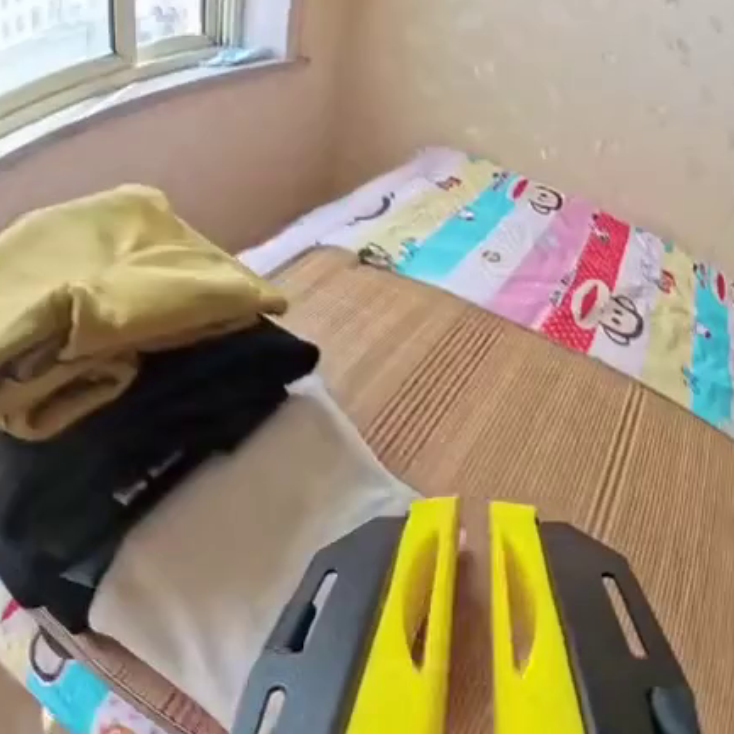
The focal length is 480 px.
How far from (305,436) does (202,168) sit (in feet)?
4.068

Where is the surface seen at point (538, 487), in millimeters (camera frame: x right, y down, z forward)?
(270, 184, 704)

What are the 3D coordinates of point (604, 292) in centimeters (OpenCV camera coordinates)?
(60.4, -22.4, 116.8)

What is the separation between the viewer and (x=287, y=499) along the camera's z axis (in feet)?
1.608

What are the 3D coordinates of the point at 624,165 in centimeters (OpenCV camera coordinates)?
(80.7, -73.6, 143.3)

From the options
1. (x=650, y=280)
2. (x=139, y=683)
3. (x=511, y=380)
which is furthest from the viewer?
(x=650, y=280)

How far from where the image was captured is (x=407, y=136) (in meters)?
1.802

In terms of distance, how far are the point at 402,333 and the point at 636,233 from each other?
1052 mm

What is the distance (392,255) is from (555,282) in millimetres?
410

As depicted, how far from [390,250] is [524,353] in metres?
0.442

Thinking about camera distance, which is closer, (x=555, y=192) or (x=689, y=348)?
(x=689, y=348)

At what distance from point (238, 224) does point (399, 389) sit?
1.101 meters

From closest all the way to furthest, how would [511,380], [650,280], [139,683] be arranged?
1. [139,683]
2. [511,380]
3. [650,280]

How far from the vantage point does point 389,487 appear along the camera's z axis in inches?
19.63

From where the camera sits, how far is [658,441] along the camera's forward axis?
792 millimetres

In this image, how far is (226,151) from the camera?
4.913ft

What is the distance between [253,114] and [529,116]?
902 mm

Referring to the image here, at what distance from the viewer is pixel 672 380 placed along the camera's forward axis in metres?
0.938

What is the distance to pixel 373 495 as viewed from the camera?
19.59 inches

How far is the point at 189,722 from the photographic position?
455 millimetres

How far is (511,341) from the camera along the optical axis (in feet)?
3.166

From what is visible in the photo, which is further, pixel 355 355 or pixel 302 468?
pixel 355 355

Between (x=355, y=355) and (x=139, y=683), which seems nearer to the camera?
(x=139, y=683)
